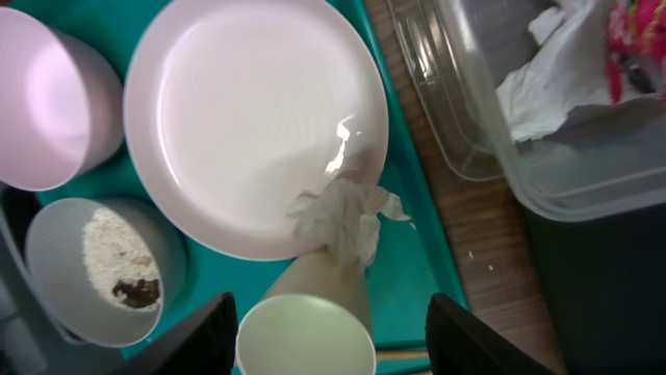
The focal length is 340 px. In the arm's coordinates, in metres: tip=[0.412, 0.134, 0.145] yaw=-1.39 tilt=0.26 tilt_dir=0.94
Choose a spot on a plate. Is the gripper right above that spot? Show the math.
Plate: at (257, 113)
Going straight down, the gripper lands at: (366, 196)
Gap right in the image ~ -0.080 m
Gap up in the image ~ 0.049 m
Image right, in the arm's axes = (cos(yaw), sin(yaw)) = (cos(-1.39), sin(-1.39)) = (0.180, -0.984)
Image up, in the arm's axes = (-sin(yaw), cos(yaw)) = (0.984, 0.180)
Move = gap right * image right + gap up * image up = -0.080 * (0.180, -0.984) + 0.049 * (0.984, 0.180) = (0.034, 0.088) m
New position = tip + move = (0.412, 0.134) + (0.034, 0.088) = (0.446, 0.222) m
Distance to move = sqrt(0.034**2 + 0.088**2) = 0.094 m
Lined up (within 0.02 m)? 0.094 >= 0.02, so no
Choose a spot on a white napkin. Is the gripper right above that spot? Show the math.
White napkin: at (336, 215)
Going straight down, the gripper lands at: (366, 196)
Gap right in the image ~ -0.019 m
Gap up in the image ~ -0.014 m
Image right, in the arm's axes = (cos(yaw), sin(yaw)) = (cos(-1.39), sin(-1.39)) = (0.180, -0.984)
Image up, in the arm's axes = (-sin(yaw), cos(yaw)) = (0.984, 0.180)
Move = gap right * image right + gap up * image up = -0.019 * (0.180, -0.984) + (-0.014) * (0.984, 0.180) = (-0.017, 0.016) m
New position = tip + move = (0.412, 0.134) + (-0.017, 0.016) = (0.395, 0.150) m
Distance to move = sqrt((-0.017)**2 + 0.016**2) = 0.023 m
Lined up (within 0.02 m)? 0.023 >= 0.02, so no
